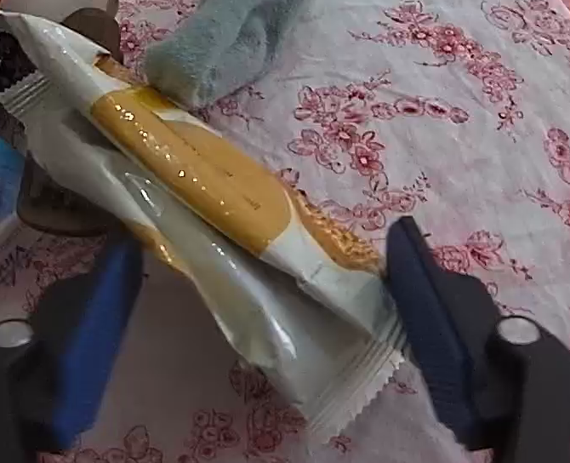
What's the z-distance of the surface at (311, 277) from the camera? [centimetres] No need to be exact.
11 centimetres.
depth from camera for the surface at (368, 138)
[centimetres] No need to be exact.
17 centimetres.
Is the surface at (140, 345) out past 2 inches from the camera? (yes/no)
Yes.
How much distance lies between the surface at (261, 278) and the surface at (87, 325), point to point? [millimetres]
40 millimetres.
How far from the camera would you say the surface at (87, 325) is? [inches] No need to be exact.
3 inches.
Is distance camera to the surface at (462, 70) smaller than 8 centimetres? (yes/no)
No.
